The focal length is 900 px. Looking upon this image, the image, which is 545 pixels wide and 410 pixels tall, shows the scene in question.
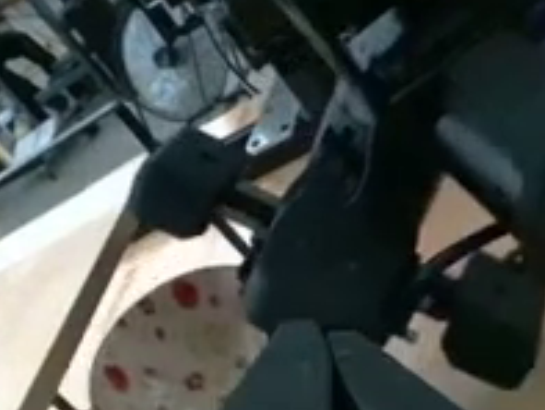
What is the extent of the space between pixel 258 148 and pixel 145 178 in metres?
0.361

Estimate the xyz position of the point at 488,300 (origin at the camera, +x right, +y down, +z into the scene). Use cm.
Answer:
(8.8, 3.9, 37.0)

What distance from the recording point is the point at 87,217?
46.0 centimetres

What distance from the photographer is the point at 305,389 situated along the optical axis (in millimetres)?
87

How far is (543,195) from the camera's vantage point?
0.882 ft

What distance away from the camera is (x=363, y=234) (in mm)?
331

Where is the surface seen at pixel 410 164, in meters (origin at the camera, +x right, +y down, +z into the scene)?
(0.050, -0.015, 0.326)

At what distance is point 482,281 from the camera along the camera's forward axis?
37.7cm

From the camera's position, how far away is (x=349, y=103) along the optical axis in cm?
32.8

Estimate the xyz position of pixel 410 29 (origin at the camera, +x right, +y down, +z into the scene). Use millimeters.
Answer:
(45, -58, 298)

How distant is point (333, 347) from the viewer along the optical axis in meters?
0.100

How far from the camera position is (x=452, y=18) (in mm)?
295

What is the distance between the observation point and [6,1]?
3.919m
